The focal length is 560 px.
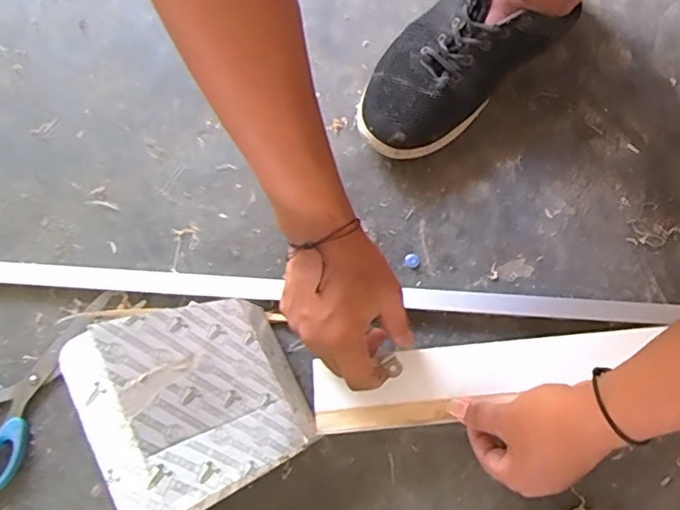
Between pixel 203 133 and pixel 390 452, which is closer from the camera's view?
pixel 390 452

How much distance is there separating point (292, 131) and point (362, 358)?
16.2cm

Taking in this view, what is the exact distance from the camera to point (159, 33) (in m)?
0.59

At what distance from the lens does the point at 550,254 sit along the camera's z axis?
1.623 feet

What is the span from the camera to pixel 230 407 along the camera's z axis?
0.39m

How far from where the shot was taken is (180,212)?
1.839 ft

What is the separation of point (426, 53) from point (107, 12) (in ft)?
1.10

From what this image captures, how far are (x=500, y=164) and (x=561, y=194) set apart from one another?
0.06 m

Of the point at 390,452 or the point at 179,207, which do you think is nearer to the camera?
the point at 390,452

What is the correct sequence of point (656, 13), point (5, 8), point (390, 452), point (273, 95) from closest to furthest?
point (273, 95) < point (390, 452) < point (656, 13) < point (5, 8)

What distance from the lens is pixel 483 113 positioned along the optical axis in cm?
53.1

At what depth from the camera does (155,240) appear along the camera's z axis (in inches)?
21.62

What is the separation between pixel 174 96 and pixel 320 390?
12.94 inches

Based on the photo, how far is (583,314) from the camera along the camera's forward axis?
0.47 meters

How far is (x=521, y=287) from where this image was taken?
48.9cm

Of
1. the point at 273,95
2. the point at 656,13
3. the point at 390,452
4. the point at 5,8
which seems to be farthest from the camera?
the point at 5,8

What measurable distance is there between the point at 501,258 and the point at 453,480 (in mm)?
197

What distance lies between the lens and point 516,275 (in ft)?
1.62

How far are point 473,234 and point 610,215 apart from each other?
0.428ft

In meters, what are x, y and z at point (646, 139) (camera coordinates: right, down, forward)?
(0.299, -0.113, 0.511)

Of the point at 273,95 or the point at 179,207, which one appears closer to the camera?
the point at 273,95

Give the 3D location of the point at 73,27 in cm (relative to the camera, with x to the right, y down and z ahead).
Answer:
(-26.6, -23.1, 60.9)

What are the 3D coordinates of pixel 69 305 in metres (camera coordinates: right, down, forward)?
(-0.240, 0.046, 0.541)
